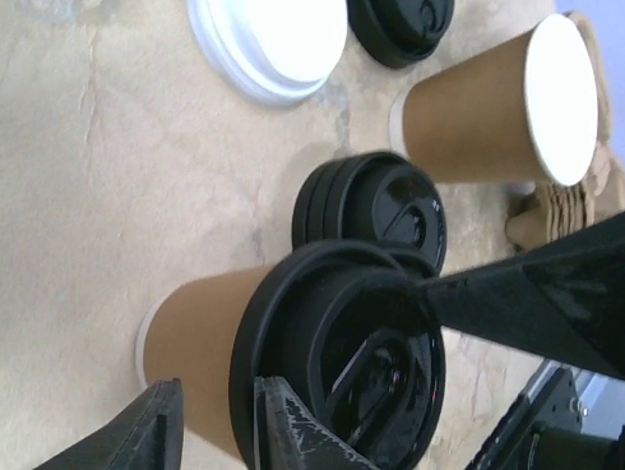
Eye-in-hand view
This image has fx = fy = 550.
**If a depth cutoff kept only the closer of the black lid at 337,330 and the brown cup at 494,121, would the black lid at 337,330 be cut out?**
No.

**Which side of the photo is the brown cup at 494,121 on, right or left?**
Right.

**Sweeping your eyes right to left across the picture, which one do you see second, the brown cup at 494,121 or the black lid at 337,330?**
The black lid.

